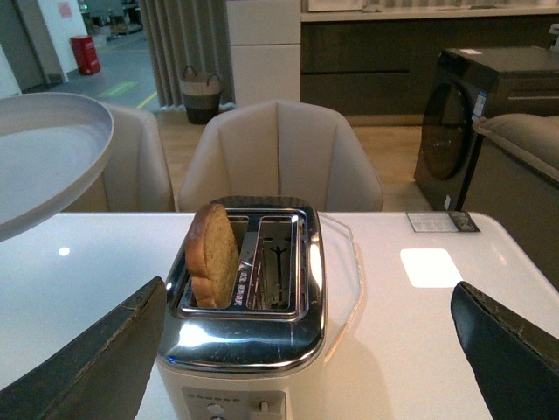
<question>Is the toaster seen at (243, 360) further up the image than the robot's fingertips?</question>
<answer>no</answer>
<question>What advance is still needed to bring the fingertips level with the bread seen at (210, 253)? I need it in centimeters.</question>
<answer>about 18.2 cm</answer>
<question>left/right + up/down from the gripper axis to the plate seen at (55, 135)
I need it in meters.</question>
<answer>left by 0.215 m; down by 0.026 m</answer>
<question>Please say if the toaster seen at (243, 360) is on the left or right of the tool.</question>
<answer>left</answer>
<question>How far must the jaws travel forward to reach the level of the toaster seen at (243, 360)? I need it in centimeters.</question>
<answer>about 9.2 cm</answer>
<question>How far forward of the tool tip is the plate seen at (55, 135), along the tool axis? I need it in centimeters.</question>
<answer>about 23.5 cm</answer>
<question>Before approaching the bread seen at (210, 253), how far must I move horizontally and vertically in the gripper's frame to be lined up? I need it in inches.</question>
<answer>left by 2.8 in; down by 4.8 in</answer>
